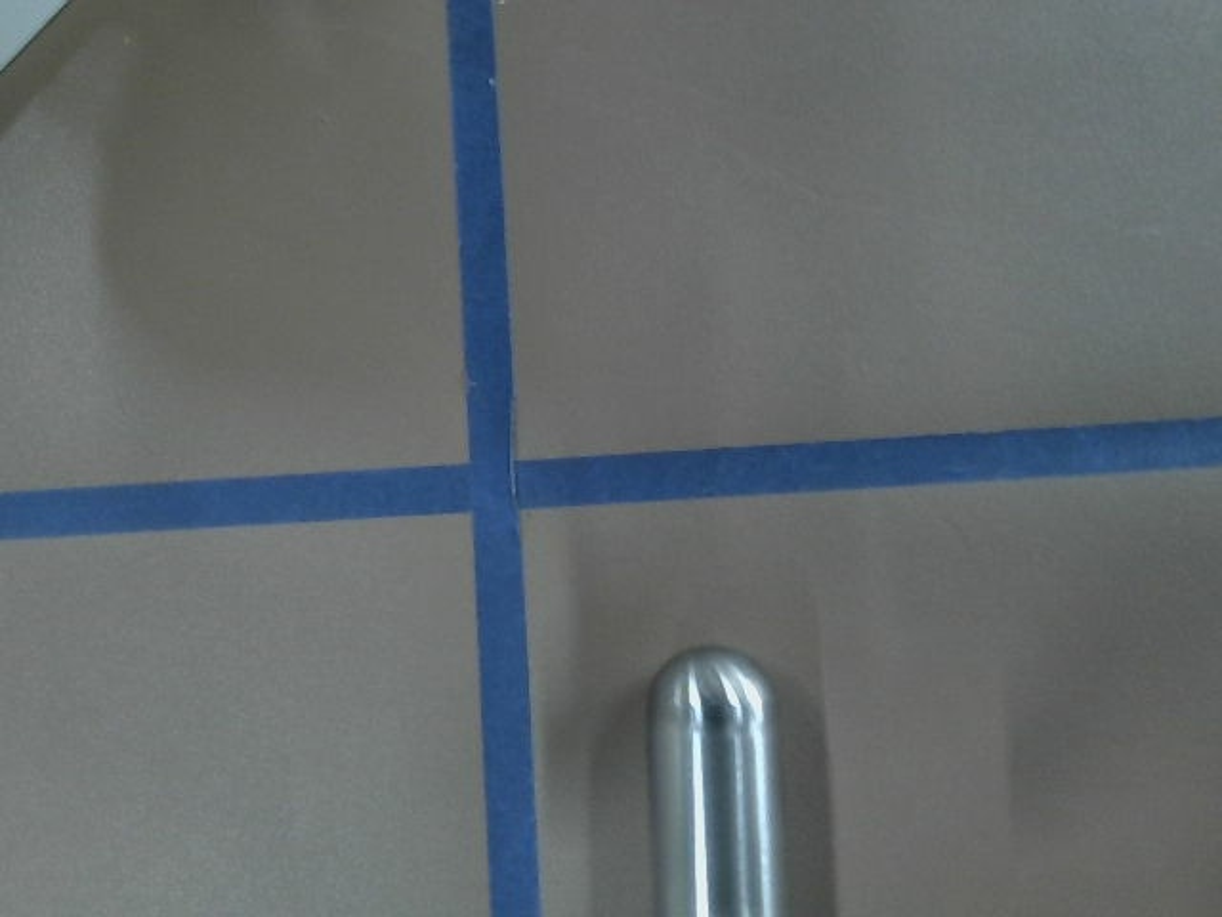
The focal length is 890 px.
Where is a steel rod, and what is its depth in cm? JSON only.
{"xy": [713, 782], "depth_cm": 16.6}
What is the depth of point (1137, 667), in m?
0.175
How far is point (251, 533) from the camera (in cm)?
18.3
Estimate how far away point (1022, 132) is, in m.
0.182
